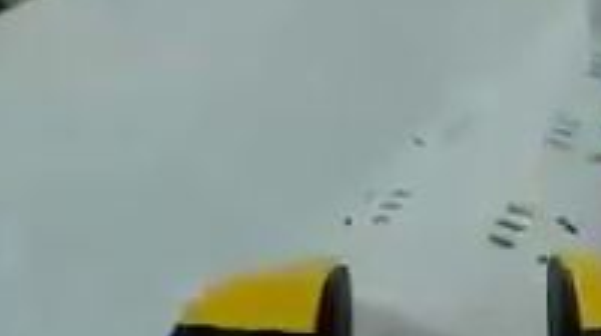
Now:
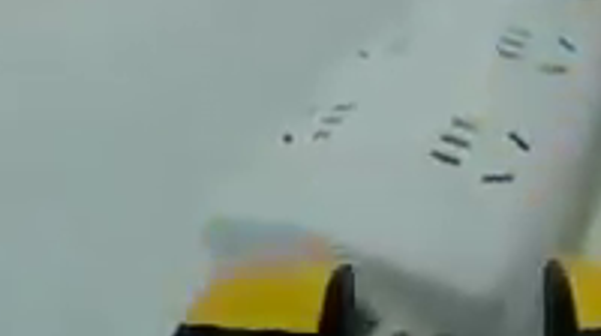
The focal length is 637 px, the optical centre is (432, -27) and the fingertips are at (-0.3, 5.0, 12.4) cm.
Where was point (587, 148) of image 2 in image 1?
out of view
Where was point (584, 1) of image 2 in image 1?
out of view
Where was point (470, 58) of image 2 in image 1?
[519, 147]
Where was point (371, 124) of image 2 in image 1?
[426, 209]
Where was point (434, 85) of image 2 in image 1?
[486, 172]
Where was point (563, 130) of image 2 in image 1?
out of view
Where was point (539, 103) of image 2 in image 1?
[586, 190]
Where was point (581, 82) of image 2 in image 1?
out of view
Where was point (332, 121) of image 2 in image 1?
[390, 206]
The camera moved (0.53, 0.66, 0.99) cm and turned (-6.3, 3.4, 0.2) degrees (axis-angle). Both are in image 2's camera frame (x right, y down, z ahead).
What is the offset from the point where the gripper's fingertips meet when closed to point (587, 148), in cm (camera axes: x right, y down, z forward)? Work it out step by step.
In image 1: out of view, so can't triangulate
Estimated depth ≈ 15.7 cm
Right of the camera ≈ 4.0 cm
Down from the camera ≈ 4.5 cm
From the fingertips = (right, down, depth) - fingertips = (4.0, 4.5, 15.7) - (-0.3, 5.0, 12.4) = (4.3, -0.5, 3.3) cm
Between the fingers? no
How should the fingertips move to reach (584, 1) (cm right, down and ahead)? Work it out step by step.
In image 1: out of view, so can't triangulate
Estimated depth ≈ 20.4 cm
Right of the camera = (x - centre x) · depth / focal length = (584 - 432) · 20.4 / 637 = 4.9 cm
Down from the camera = (y - centre y) · depth / focal length = (1 - (-27)) · 20.4 / 637 = 0.9 cm
From the fingertips = (right, down, depth) - fingertips = (4.9, 0.9, 20.4) - (-0.3, 5.0, 12.4) = (5.2, -4.1, 8.0) cm
Between the fingers? no
